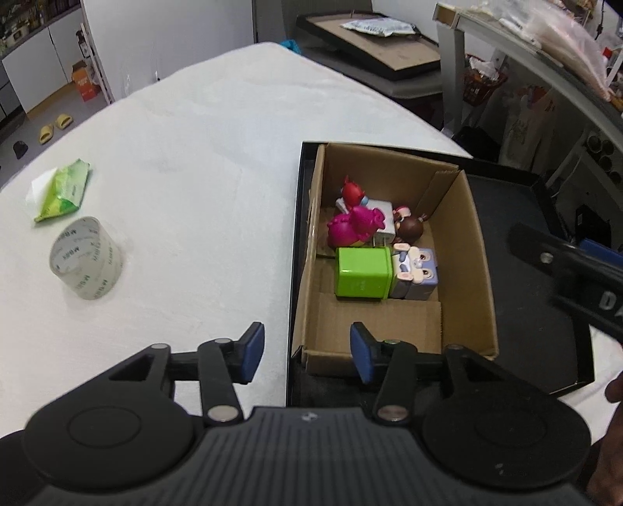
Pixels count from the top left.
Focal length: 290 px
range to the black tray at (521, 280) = 312 millimetres
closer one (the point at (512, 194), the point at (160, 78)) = the point at (512, 194)
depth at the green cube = 257 millimetres
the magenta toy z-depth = 276 millimetres
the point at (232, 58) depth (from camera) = 571 millimetres
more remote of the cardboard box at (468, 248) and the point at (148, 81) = the point at (148, 81)
